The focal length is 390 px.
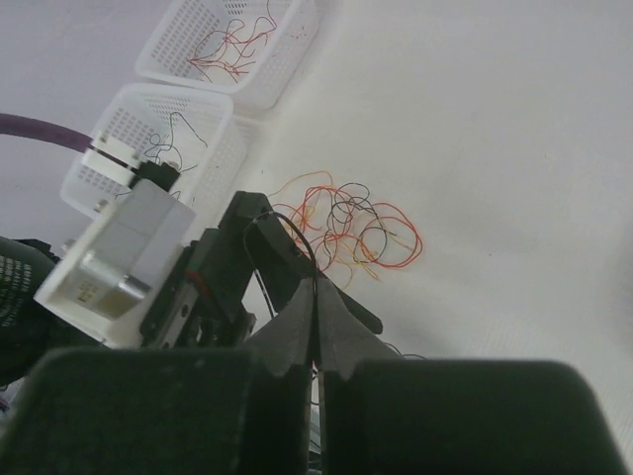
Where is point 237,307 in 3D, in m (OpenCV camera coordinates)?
(-0.045, 0.040, 0.226)

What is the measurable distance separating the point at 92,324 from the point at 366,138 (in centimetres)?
48.8

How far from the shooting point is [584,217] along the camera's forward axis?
42.0 cm

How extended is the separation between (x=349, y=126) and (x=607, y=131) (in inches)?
13.27

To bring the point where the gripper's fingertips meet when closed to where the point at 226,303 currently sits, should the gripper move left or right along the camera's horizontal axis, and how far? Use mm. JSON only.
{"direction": "left", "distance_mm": 49}

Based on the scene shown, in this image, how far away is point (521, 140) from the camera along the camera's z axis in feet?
1.580

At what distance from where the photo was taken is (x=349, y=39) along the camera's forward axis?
68.2 centimetres

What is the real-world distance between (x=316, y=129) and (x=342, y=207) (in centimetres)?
15.9

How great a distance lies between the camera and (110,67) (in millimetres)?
761

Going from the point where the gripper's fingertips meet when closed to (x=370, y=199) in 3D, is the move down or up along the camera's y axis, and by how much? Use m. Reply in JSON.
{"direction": "up", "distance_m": 0.073}

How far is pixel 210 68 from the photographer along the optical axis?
0.831 meters

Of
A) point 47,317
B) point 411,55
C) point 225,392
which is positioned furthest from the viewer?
point 411,55

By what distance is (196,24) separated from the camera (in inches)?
33.18

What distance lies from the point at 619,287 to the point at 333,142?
16.36 inches

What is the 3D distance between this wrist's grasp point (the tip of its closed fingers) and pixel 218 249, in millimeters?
83

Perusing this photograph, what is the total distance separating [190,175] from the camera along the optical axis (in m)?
0.729

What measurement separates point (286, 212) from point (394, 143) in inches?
7.59

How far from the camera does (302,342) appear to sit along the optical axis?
0.084m

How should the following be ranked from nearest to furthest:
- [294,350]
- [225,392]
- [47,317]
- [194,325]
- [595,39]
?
[225,392] < [294,350] < [47,317] < [194,325] < [595,39]

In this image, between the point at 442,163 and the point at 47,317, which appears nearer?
the point at 47,317

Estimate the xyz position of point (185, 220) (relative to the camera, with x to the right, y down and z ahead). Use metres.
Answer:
(-0.068, -0.010, 0.204)

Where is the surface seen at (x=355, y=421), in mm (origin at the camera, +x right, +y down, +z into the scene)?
(4, 18, 38)

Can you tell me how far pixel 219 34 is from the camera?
0.865 metres

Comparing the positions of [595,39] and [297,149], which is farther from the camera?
[297,149]

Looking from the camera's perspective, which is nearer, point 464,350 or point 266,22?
point 464,350

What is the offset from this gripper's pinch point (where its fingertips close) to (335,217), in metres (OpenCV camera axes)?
(0.033, -0.049, 0.413)

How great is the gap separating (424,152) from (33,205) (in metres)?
0.717
